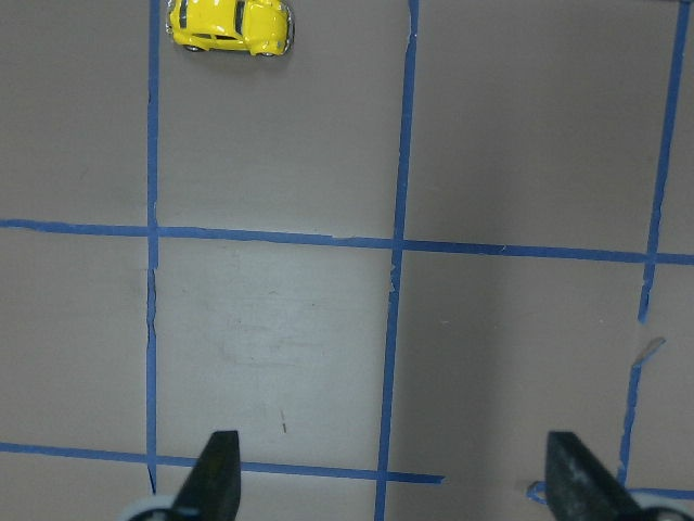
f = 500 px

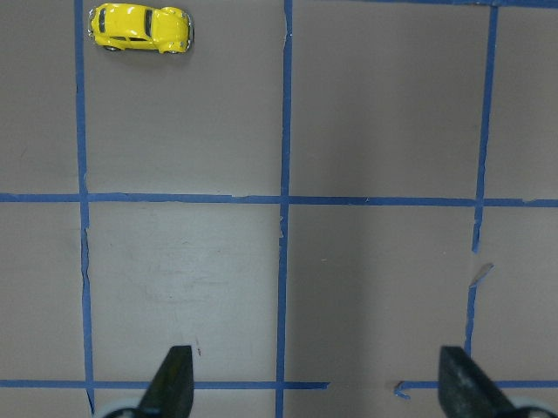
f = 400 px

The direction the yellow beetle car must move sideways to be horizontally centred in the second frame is right.
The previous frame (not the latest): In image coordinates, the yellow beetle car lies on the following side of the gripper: left.
